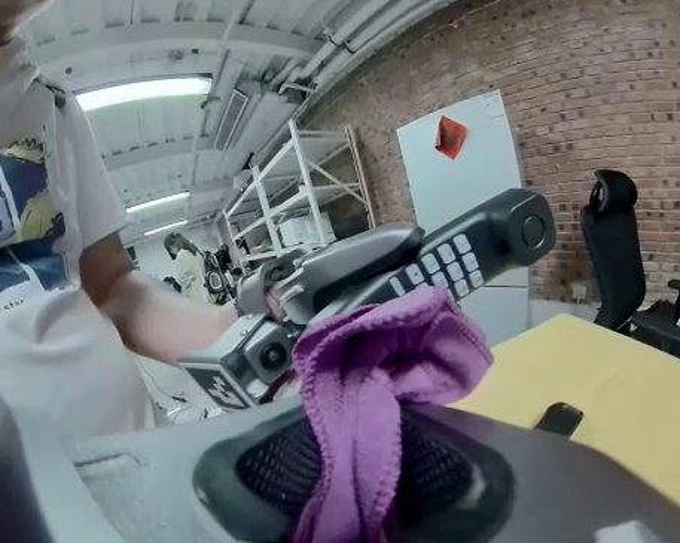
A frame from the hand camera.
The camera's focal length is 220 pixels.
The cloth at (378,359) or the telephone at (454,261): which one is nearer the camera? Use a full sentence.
For the cloth at (378,359) versus the telephone at (454,261), closer to the camera is the cloth.
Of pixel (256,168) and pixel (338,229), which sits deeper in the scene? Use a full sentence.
Seen from the camera, of pixel (256,168) and pixel (338,229) the further one is pixel (256,168).
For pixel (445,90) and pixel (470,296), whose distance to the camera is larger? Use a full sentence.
Between pixel (445,90) and pixel (470,296), the one lying at greater depth is pixel (445,90).
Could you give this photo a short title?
Workshop View with a Cloth and Handset
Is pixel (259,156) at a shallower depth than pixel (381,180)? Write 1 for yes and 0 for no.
0
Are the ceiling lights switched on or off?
They're on.
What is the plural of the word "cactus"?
Cacti or cactuses
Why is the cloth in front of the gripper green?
It's actually purple.
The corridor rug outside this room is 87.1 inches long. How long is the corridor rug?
87.1 inches
